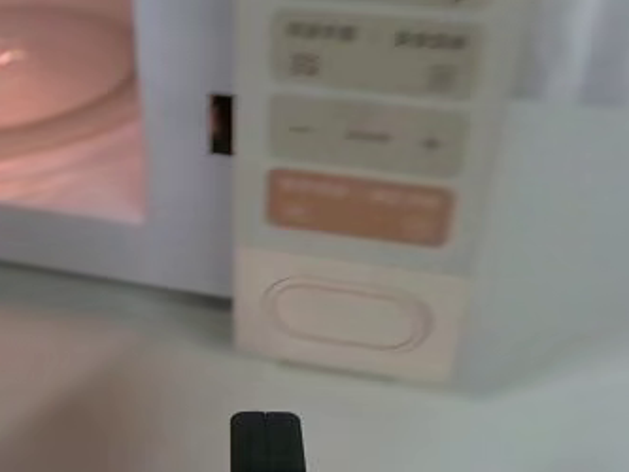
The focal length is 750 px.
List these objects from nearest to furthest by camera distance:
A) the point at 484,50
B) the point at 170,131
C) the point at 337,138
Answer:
the point at 484,50 → the point at 337,138 → the point at 170,131

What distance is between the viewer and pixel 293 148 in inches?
9.06

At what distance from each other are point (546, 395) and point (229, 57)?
0.183 m

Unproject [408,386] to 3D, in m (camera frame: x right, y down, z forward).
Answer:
(0.036, 0.058, 0.303)

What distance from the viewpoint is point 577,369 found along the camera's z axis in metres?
0.318

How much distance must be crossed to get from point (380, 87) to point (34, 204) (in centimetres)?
16.3

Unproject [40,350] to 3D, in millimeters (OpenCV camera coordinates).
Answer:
(-112, 47, 298)

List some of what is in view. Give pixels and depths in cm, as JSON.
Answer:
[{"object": "button", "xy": [352, 314], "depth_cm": 26.8}, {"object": "orange key", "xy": [361, 212], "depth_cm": 24.1}]

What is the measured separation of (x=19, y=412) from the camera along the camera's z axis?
0.896 ft

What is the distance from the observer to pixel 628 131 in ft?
1.586

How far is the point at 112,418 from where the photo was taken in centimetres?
27.6

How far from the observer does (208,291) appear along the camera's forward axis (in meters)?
0.307

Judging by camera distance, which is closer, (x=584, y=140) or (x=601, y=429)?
(x=601, y=429)

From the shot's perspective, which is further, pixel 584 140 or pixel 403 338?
pixel 584 140

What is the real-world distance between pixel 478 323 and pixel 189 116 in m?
0.164

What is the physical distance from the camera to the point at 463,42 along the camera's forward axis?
0.204m

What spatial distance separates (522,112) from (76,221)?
0.311 metres

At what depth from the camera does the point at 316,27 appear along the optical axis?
0.675ft
